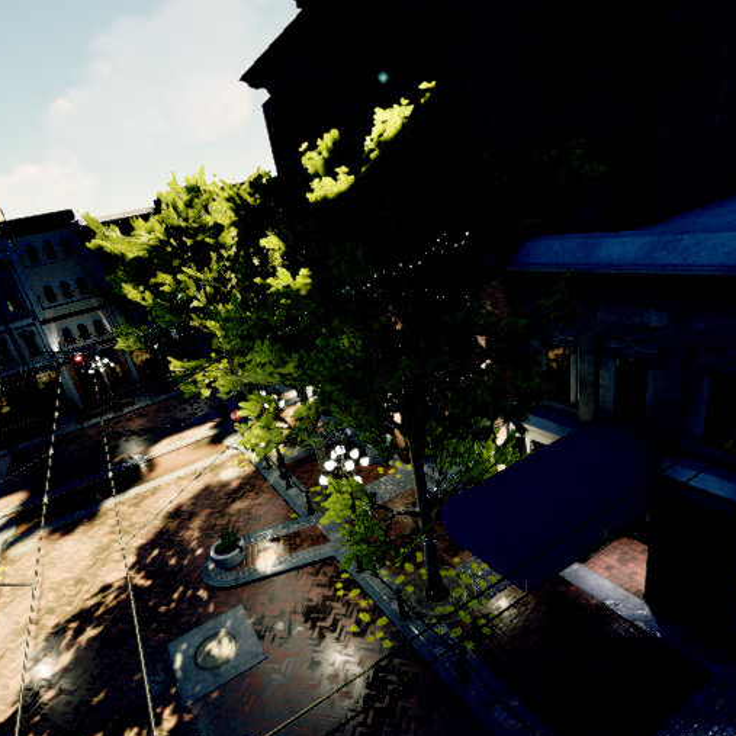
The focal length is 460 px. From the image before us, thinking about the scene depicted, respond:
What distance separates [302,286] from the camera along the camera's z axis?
699 centimetres

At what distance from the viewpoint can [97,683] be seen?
10.3 meters

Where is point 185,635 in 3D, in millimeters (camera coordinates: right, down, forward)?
(-4816, 7007, 11263)

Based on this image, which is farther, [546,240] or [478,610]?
[478,610]

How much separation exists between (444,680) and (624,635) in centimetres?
388

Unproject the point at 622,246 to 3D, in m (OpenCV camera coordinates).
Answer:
(4.26, -2.02, 8.48)

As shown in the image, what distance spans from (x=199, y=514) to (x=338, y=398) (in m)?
11.4

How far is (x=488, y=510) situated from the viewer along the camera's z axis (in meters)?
7.68

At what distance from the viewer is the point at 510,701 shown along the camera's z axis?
340 inches

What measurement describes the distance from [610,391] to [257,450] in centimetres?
936

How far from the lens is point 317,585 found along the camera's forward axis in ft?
40.3

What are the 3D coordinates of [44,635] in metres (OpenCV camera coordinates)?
(-9.22, 7.60, 11.91)

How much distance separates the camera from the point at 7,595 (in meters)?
13.7

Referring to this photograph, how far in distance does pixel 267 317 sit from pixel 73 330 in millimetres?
24825

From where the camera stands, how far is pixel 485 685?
8.41m

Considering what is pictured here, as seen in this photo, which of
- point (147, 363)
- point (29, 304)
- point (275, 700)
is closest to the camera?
point (275, 700)

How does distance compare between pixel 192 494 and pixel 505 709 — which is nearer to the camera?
pixel 505 709

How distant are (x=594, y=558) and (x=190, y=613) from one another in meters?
10.7

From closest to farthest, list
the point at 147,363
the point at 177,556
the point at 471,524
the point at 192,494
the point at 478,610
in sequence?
1. the point at 471,524
2. the point at 478,610
3. the point at 177,556
4. the point at 192,494
5. the point at 147,363

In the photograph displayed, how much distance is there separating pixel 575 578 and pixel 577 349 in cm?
557

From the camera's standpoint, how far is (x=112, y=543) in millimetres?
15499

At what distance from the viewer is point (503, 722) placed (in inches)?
327

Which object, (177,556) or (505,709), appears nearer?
(505,709)
